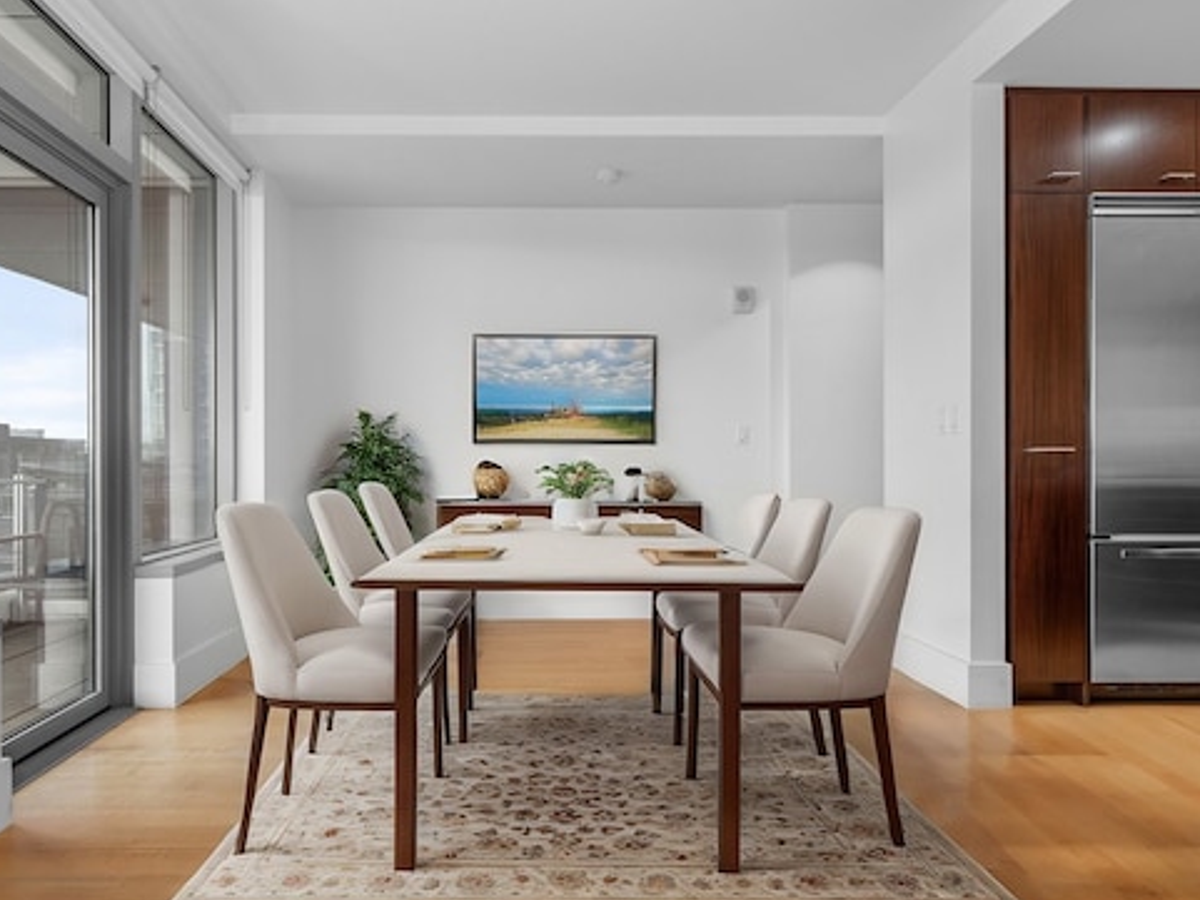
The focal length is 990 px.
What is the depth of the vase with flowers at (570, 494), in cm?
369.9
